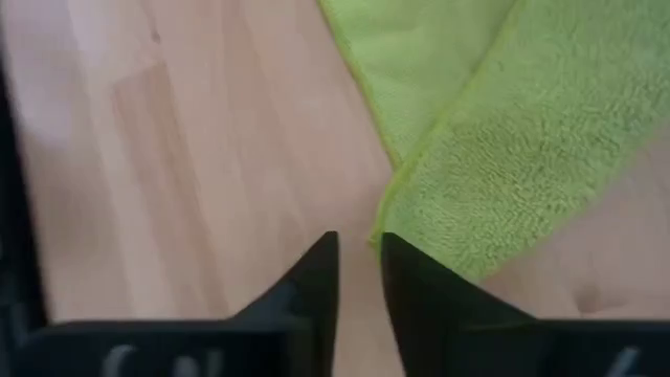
From the viewpoint of this shot, is the point at (309, 27) under 0.092 meters away?

No

If I'm looking through this camera, how far away is the point at (67, 184) in metres? Round it. Leave out the unit.

0.19

I'm wondering how far the point at (373, 30) is from the point at (174, 84). Report lengths in metres. Round it. Leave out the unit.

0.11

Is it more than 0.08 meters from the camera to the point at (217, 85)?

Yes

How far away from the viewer does the point at (170, 135) sit in metres? Round it. Leave out the unit.

0.18

Need depth of the point at (373, 30) from the camera. Report lengths in metres. Round it. Leave out the unit.

0.17

The point at (440, 17) is how far from the camera in metres? Round it. Leave out the unit.

0.16

